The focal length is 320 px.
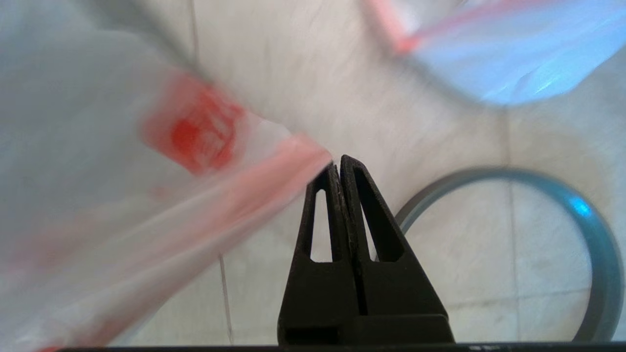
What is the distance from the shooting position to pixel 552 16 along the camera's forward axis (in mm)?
174

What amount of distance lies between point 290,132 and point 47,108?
0.669 ft

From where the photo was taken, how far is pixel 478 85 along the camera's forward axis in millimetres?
260

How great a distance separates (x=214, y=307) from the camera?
0.313 m

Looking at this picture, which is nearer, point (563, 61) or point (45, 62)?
point (563, 61)

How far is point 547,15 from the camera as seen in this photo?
6.86 inches

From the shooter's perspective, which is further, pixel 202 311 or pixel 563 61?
pixel 202 311

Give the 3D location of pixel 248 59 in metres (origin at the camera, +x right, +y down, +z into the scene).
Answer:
(-0.062, -0.111, 0.293)

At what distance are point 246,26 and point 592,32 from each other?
0.256 meters

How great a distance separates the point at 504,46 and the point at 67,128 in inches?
13.46

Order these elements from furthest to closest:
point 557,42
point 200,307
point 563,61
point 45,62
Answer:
point 200,307 > point 45,62 > point 563,61 > point 557,42

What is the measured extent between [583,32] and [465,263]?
22.6 cm

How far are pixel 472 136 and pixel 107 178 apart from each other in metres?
0.340

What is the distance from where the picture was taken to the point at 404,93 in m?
0.307

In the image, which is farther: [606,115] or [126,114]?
[606,115]

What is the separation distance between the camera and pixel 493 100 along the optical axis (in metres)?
0.276

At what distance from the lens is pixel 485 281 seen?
0.327 m

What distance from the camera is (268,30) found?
0.958 ft

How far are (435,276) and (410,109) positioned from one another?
0.565 ft

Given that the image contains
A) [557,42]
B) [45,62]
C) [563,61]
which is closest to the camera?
[557,42]

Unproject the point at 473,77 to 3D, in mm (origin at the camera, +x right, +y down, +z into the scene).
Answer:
(128, -82, 251)

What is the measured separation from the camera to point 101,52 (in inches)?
10.20

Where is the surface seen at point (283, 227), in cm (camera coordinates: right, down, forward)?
(-3.1, 4.9, 31.4)
